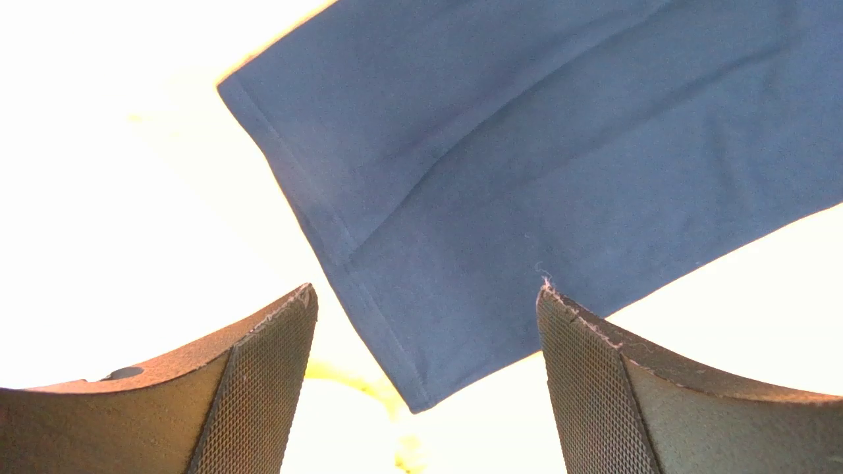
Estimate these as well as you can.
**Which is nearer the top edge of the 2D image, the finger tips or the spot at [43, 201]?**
The spot at [43, 201].

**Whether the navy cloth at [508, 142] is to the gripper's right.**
Yes.

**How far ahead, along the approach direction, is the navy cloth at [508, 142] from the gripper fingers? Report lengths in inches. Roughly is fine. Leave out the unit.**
7

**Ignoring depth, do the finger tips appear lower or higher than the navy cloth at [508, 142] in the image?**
Lower.

